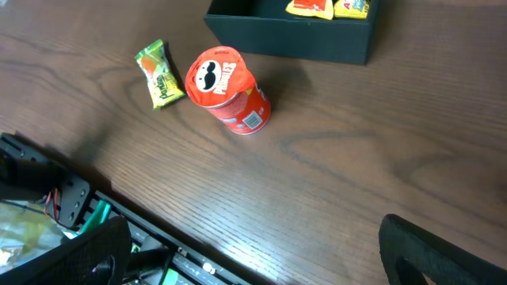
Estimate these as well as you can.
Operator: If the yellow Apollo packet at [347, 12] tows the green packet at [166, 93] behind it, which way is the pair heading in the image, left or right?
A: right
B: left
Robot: A
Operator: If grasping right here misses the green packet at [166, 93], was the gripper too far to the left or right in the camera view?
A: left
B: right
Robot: B
